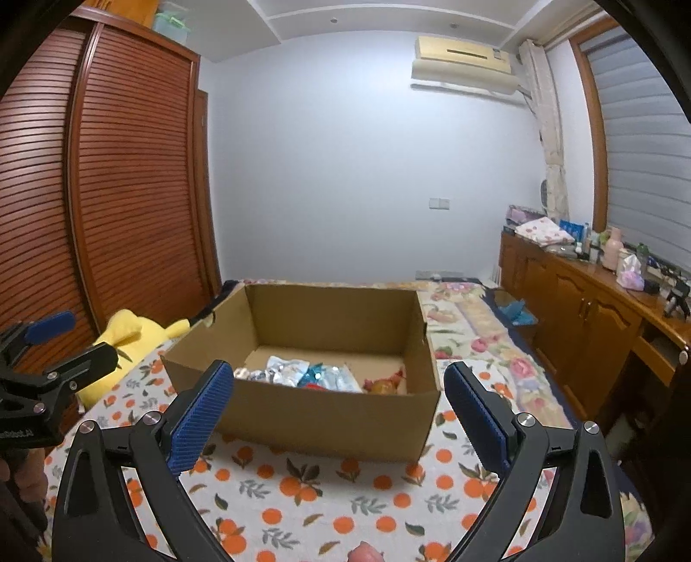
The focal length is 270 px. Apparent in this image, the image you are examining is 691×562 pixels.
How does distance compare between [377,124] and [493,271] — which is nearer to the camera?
[377,124]

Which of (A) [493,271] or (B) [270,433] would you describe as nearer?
(B) [270,433]

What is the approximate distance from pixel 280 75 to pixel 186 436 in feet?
8.00

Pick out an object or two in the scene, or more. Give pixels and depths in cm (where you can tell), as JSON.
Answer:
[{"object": "wooden sideboard", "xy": [605, 311]}, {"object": "floral bedspread", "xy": [467, 320], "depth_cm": 108.1}]

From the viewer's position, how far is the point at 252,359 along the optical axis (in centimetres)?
45.6

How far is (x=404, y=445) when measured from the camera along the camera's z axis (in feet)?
0.78

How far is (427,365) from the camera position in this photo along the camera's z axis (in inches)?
10.31

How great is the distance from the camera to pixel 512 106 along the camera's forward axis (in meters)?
1.50

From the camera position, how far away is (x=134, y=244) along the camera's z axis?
2.609 ft

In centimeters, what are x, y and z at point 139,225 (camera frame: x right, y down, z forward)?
(-78.3, -24.2, 81.4)

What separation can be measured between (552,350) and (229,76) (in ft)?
10.64

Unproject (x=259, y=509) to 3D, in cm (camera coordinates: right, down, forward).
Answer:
(-8.2, 23.3, 19.6)

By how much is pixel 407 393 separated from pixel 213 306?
3.188 ft

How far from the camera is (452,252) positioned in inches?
81.62

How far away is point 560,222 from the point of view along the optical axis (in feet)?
4.51

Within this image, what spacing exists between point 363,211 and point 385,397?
1.96 meters

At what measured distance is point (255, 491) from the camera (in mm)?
219

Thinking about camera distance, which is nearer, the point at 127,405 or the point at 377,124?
the point at 127,405
